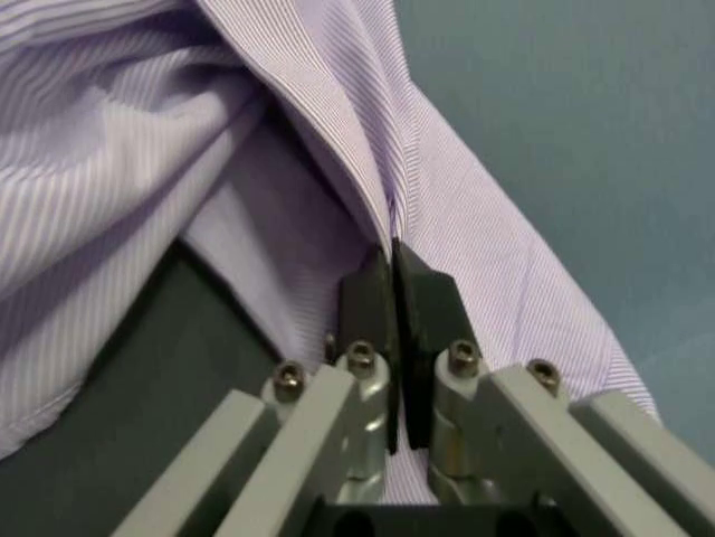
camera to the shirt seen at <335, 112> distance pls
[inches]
5.3
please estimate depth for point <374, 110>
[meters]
0.151
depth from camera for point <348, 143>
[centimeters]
13.2
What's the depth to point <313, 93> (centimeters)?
13.1
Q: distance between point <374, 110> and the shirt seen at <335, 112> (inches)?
1.0
